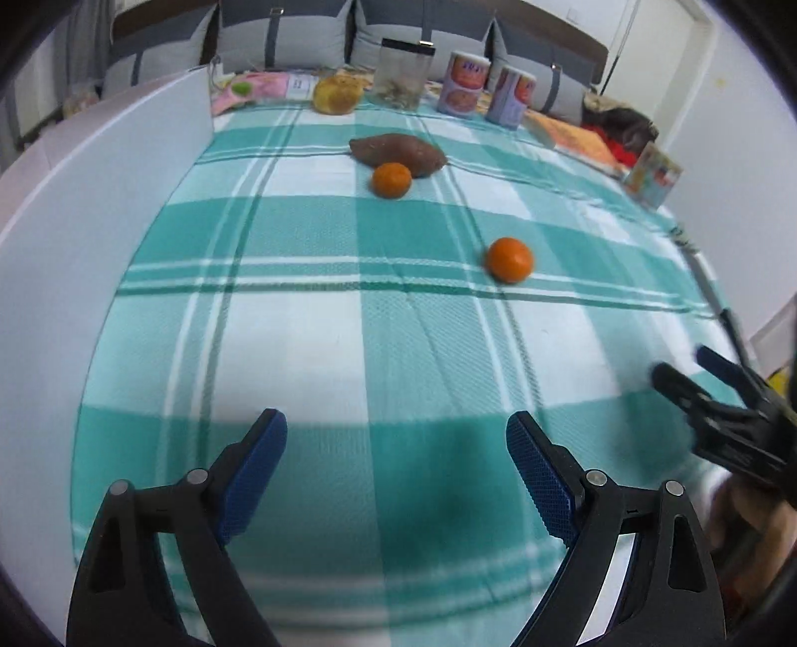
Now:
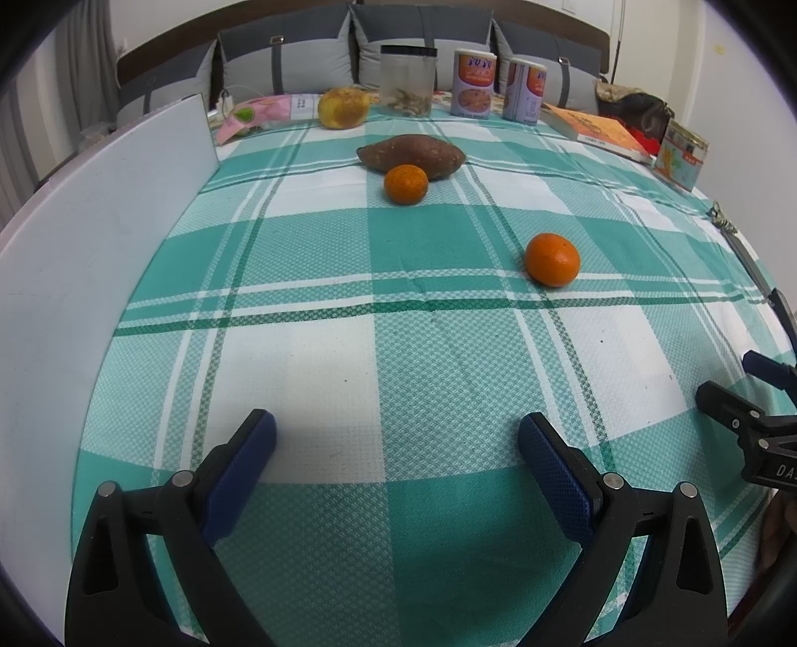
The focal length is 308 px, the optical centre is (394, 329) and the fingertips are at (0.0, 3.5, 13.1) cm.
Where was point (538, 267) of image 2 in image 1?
[498, 264]
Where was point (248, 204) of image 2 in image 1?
[246, 181]
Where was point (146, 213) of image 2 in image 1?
[151, 180]
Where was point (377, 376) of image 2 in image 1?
[362, 341]
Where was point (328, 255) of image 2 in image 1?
[321, 236]
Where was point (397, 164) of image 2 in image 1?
[386, 161]
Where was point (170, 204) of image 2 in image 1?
[169, 172]
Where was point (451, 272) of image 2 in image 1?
[424, 262]
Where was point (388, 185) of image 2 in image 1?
[376, 180]
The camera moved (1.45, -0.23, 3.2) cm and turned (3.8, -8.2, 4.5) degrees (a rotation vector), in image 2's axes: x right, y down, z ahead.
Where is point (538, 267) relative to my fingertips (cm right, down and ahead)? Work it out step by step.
Match in image 1: (498, 264)
Lens distortion: small
Corrected for the turn = (498, 264) rotated by (-3.8, 8.2, -4.5) degrees = (543, 272)
Parallax in x = 543 − 538 = 5 px, too small to triangulate
Depth ≈ 15.2 cm
Right of the camera ≈ 7.8 cm
Down from the camera ≈ -3.4 cm
From the fingertips = (right, down, depth) − fingertips = (7.8, -3.4, 15.2) − (0.0, 3.5, 13.1) = (7.8, -6.9, 2.1) cm
Between the fingers? no
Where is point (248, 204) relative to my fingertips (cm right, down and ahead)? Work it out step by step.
Match in image 1: (246, 181)
Lens distortion: too large to triangulate
Depth ≈ 21.8 cm
Right of the camera ≈ -12.0 cm
Down from the camera ≈ -10.2 cm
From the fingertips = (right, down, depth) − fingertips = (-12.0, -10.2, 21.8) − (0.0, 3.5, 13.1) = (-12.0, -13.7, 8.7) cm
Between the fingers? no
